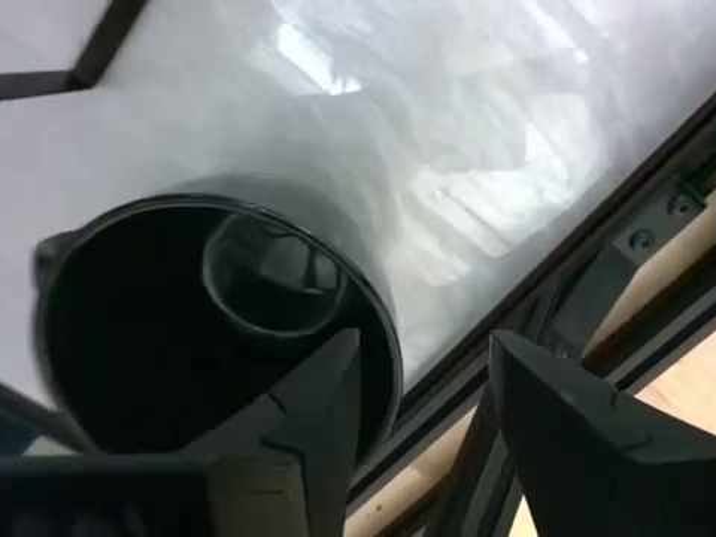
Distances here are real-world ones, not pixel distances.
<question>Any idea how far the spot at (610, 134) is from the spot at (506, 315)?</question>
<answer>0.092 m</answer>
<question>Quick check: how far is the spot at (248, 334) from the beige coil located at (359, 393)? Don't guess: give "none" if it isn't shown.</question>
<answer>none</answer>
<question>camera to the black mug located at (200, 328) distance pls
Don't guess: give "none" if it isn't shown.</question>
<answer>0.226 m</answer>
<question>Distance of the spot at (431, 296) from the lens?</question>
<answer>0.236 m</answer>
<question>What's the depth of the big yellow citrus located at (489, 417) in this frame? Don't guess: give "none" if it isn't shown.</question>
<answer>none</answer>
